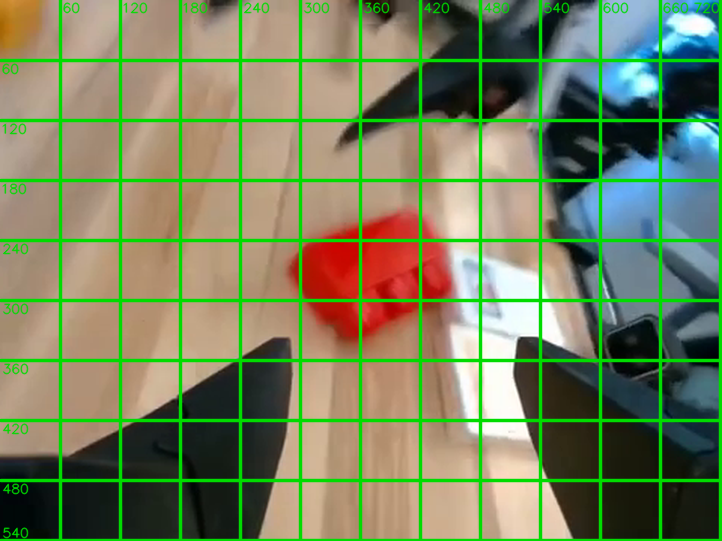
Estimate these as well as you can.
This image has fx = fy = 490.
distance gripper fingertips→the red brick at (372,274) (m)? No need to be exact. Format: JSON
{"value_m": 0.16}
